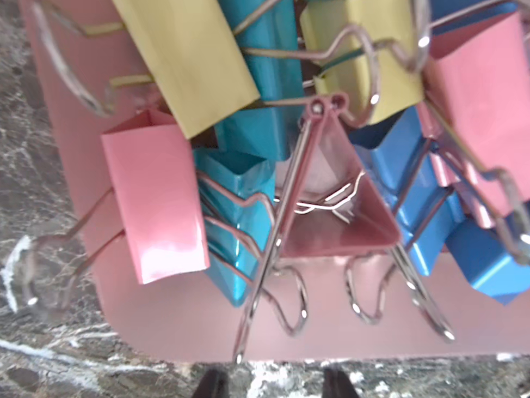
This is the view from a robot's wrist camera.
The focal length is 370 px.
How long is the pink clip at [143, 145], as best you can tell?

0.050 m.

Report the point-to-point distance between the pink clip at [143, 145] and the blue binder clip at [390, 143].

0.077 m.

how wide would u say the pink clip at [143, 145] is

0.026 m.

